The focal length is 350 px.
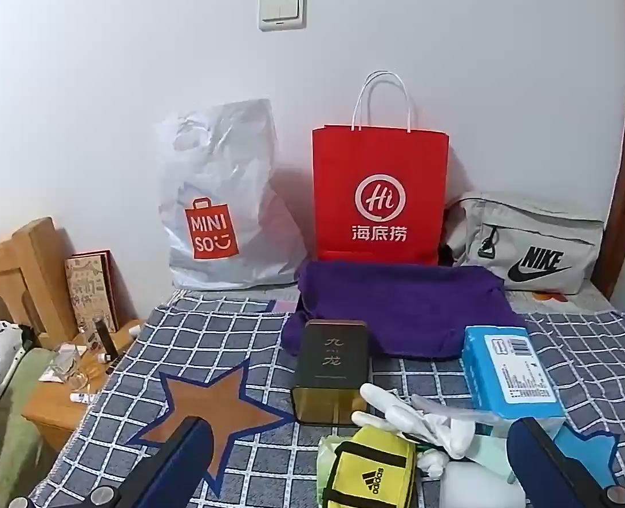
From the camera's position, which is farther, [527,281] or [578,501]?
[527,281]

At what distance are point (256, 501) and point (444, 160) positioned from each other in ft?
1.829

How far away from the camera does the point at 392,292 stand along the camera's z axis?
0.582 m

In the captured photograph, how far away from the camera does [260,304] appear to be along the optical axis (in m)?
0.582

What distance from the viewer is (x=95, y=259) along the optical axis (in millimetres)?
790

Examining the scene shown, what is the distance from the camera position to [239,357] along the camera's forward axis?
46.5cm

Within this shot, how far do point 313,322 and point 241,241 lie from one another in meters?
0.200

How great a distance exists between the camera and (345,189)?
0.594m

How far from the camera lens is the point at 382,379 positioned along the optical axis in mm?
412

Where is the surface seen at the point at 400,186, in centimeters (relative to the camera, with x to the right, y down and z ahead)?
(14.6, -11.7, 57.9)

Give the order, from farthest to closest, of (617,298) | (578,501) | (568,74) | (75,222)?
(75,222) > (617,298) > (568,74) > (578,501)

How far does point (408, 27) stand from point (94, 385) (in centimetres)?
97.7

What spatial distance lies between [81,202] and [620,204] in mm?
1331

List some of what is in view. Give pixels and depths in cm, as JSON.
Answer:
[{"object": "cluttered bedside table", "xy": [70, 397], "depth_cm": 59.4}, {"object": "white Miniso bag", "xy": [221, 209], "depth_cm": 53.4}, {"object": "purple towel", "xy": [402, 312], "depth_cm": 52.9}, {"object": "red paper bag", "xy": [382, 197], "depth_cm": 59.1}, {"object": "dark upright box", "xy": [330, 374], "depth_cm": 34.2}, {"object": "grey Nike bag", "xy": [527, 243], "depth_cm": 56.4}]

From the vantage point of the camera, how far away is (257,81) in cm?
63.8

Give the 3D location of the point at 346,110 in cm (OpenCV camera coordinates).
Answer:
(5.8, -28.3, 64.9)

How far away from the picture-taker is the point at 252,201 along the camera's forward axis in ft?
1.751

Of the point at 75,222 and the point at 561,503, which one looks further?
the point at 75,222
